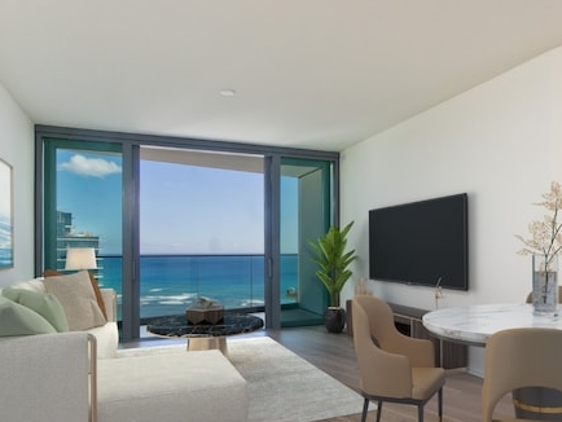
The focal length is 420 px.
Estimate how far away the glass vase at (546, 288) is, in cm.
219.7
